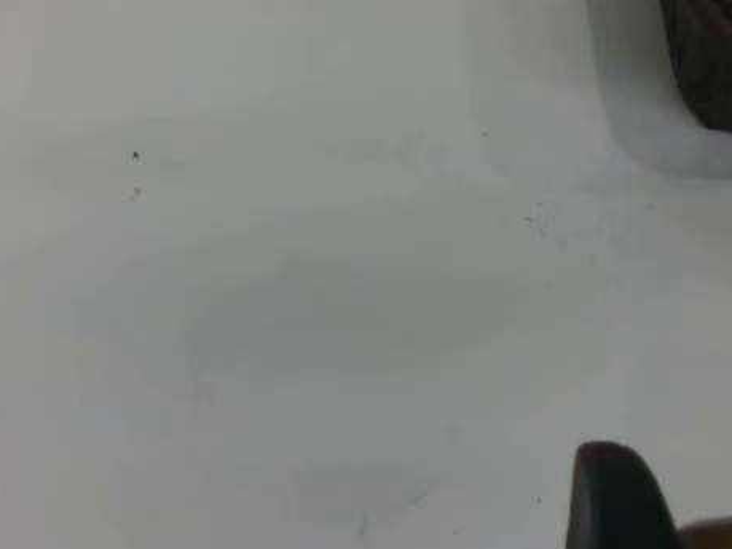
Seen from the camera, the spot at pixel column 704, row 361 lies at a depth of 17 in.
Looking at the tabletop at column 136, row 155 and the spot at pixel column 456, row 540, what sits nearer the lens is the spot at pixel column 456, row 540.
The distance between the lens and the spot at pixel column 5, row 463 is 17 in.
